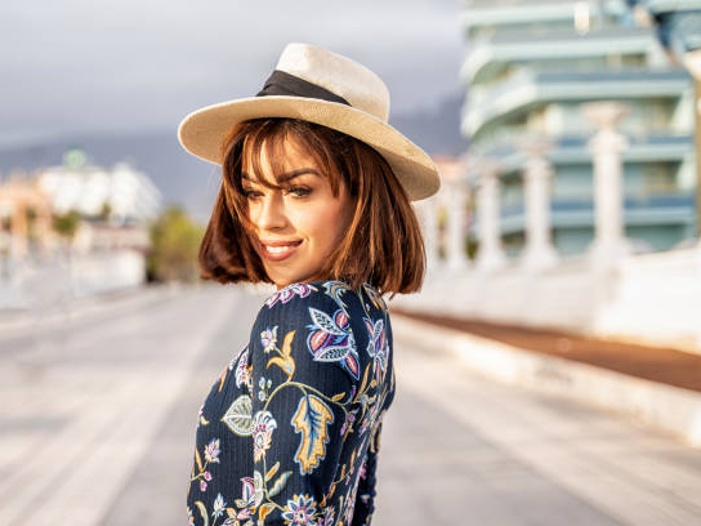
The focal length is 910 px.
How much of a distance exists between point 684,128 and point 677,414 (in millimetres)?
48339

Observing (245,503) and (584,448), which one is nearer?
(245,503)

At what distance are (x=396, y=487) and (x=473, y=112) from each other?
56.3 m

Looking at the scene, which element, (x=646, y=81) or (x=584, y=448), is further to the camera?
(x=646, y=81)

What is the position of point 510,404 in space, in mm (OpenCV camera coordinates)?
(1671, 1470, 9486)

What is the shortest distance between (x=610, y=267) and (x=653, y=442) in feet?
32.9

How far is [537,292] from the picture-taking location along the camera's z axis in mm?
21335

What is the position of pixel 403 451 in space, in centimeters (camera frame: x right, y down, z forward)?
(40, 143, 686)

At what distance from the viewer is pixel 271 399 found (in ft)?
4.29

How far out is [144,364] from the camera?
561 inches

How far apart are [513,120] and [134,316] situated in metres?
31.4

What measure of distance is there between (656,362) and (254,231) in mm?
9489

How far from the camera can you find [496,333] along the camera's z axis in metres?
17.3

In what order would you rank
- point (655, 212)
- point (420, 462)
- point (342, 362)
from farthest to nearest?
point (655, 212), point (420, 462), point (342, 362)

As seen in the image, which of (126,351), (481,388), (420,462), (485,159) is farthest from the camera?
(485,159)

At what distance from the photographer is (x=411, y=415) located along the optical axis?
8739 mm

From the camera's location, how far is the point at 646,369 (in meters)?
9.55

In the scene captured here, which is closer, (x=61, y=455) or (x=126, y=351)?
(x=61, y=455)

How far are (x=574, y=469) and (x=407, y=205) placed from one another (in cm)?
495

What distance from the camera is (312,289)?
1379mm

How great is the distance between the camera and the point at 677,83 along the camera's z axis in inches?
2041

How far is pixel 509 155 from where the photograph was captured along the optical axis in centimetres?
5437

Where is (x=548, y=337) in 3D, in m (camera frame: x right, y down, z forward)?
(3.47, 1.30, 15.97)
